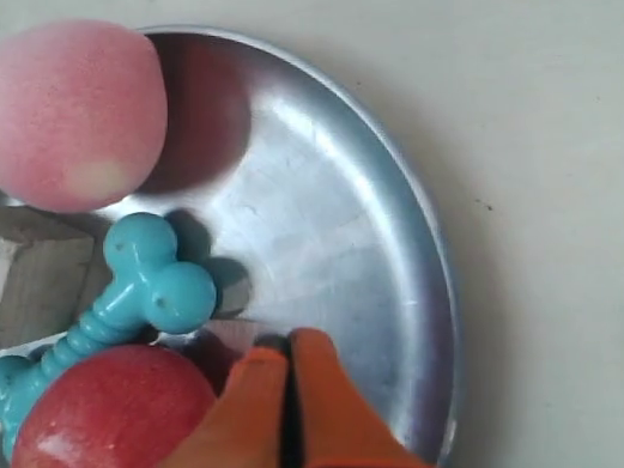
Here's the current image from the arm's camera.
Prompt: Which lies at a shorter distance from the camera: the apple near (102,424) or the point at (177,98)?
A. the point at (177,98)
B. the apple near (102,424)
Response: B. the apple near (102,424)

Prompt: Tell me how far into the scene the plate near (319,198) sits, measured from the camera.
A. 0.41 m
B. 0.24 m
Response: B. 0.24 m

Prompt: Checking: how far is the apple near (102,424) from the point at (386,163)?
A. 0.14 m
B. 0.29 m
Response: A. 0.14 m

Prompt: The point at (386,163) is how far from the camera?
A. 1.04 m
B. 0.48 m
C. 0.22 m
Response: C. 0.22 m

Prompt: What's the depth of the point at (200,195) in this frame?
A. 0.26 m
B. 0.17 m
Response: A. 0.26 m

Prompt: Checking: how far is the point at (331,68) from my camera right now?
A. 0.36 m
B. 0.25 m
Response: B. 0.25 m

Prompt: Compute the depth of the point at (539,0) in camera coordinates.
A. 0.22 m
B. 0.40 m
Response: A. 0.22 m

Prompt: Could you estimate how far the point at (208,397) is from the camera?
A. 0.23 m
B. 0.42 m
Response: A. 0.23 m

